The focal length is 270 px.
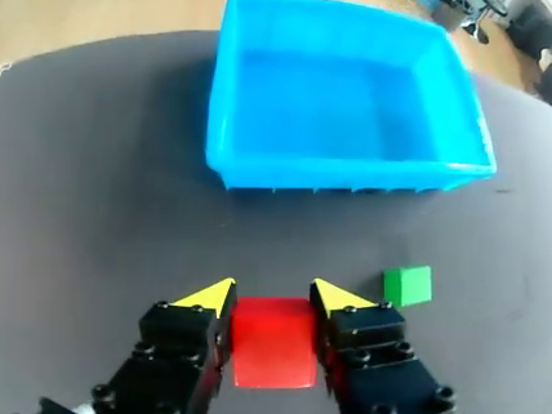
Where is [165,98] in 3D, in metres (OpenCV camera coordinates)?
(-0.109, -0.105, 0.237)

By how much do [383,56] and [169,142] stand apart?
0.795 feet

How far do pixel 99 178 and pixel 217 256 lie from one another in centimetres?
13.4

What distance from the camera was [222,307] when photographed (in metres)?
0.091

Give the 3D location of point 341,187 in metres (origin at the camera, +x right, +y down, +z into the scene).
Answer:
(0.054, -0.015, 0.220)

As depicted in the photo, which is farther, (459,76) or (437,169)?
(459,76)

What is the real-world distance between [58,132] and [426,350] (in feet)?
1.445

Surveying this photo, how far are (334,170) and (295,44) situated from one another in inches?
6.37

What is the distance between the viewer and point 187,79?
243mm

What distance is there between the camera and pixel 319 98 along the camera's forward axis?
24.2 centimetres

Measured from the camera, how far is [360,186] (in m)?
0.215

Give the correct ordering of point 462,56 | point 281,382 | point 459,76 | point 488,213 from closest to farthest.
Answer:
point 281,382 < point 459,76 < point 488,213 < point 462,56

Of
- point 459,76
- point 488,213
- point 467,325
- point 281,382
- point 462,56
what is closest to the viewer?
point 281,382

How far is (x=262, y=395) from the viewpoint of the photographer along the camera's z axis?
7.48 inches

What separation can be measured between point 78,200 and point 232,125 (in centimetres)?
16.6

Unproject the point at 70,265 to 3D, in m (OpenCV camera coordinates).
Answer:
(-0.189, 0.059, 0.195)

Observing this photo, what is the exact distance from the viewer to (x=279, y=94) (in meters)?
0.239

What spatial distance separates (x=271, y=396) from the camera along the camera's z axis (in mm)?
190

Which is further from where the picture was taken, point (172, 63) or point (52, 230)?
point (172, 63)

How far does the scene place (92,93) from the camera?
0.762 ft

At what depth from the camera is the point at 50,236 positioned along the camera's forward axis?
196mm

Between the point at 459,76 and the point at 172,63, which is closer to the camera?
the point at 459,76

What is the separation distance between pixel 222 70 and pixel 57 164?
205mm
